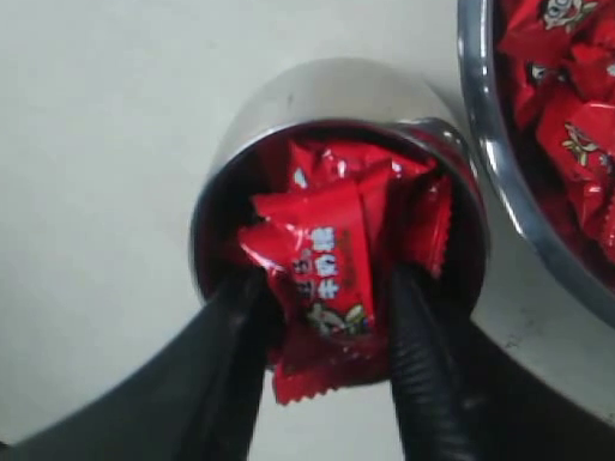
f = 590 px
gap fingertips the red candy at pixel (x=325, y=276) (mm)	7
